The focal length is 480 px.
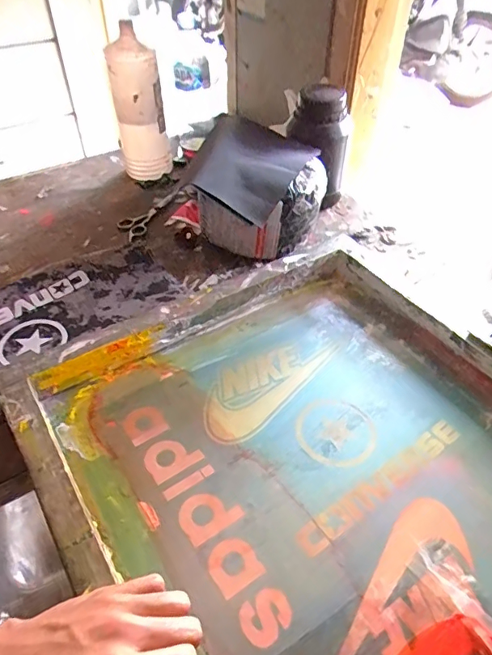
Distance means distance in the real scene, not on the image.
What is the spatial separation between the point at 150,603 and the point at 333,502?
0.182 m

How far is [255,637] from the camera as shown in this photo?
344mm

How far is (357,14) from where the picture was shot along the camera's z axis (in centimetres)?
65.7

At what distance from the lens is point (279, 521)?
15.93 inches

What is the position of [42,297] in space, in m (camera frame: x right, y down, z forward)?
(-0.259, -0.039, 0.605)

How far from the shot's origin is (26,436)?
0.413m

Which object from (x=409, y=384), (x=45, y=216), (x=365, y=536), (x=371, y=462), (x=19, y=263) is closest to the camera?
(x=365, y=536)

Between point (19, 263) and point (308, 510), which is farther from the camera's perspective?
point (19, 263)

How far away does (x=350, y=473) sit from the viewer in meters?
0.440

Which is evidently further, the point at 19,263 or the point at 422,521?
the point at 19,263

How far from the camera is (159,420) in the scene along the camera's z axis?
18.80 inches

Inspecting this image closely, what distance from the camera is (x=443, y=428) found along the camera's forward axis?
47.4 centimetres

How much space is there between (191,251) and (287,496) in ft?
1.329

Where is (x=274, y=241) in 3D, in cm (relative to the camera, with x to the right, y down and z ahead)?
(3.9, -11.6, 64.0)

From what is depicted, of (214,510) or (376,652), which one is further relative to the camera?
(214,510)

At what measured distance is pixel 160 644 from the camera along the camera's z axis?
279 mm

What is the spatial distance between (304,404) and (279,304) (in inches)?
6.45

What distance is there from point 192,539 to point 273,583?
0.074 metres

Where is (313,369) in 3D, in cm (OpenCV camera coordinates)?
(7.5, 4.7, 52.8)

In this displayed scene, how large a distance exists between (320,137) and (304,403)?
15.98 inches

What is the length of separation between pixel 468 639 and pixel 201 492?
0.229 m

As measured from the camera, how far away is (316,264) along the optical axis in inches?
24.50

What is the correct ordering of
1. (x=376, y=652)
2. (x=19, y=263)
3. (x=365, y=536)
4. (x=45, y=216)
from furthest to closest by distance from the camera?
(x=45, y=216) → (x=19, y=263) → (x=365, y=536) → (x=376, y=652)
